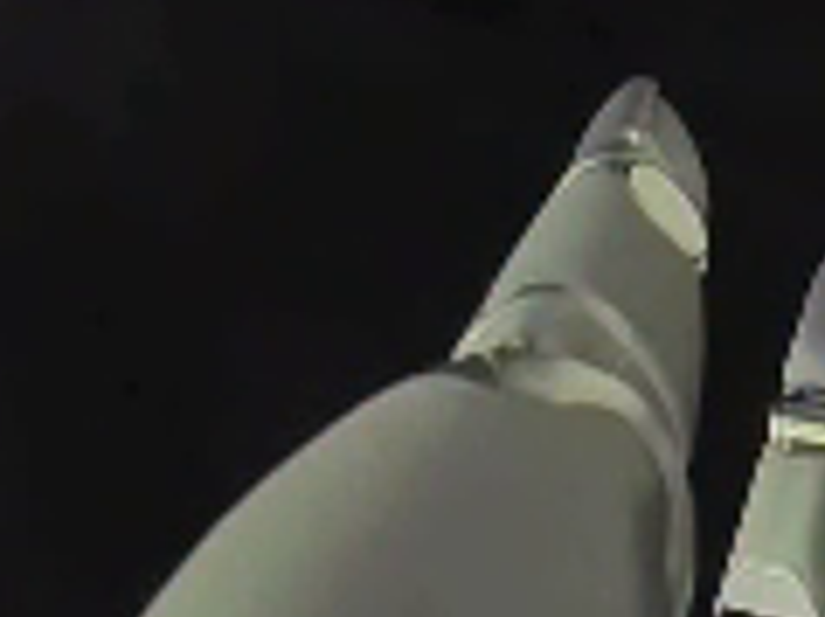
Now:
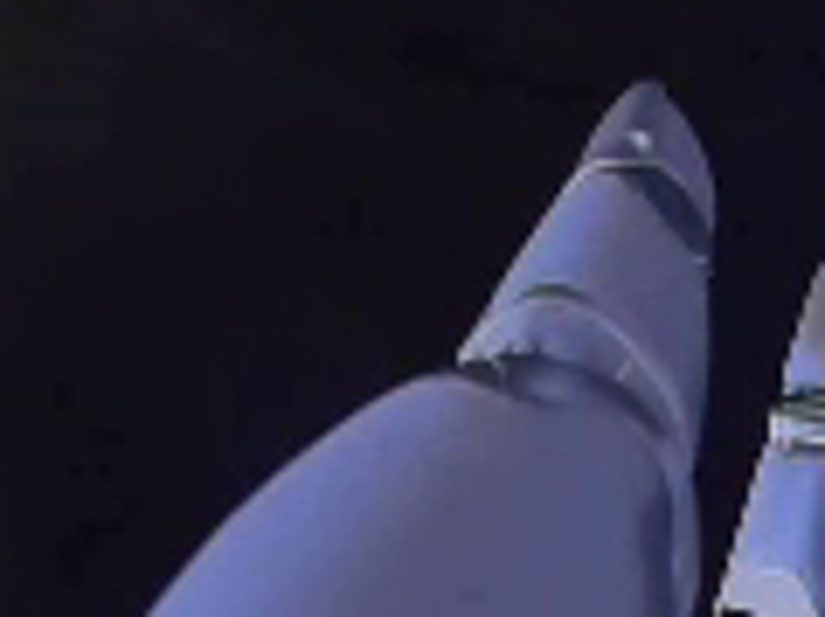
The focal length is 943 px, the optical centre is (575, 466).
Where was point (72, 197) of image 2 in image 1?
[96, 119]
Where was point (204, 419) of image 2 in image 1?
[225, 335]
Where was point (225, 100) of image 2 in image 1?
[248, 24]
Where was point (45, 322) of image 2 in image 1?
[68, 241]
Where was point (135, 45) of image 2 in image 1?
out of view
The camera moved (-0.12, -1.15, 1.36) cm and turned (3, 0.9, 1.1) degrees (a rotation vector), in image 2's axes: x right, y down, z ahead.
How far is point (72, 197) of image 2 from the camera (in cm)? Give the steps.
Match in image 1: (96, 119)
Lens distortion: too large to triangulate
Depth by eye ≈ 79.4 cm
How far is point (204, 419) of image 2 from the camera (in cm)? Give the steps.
Match in image 1: (225, 335)
Lens distortion: too large to triangulate
Depth by eye ≈ 69.6 cm
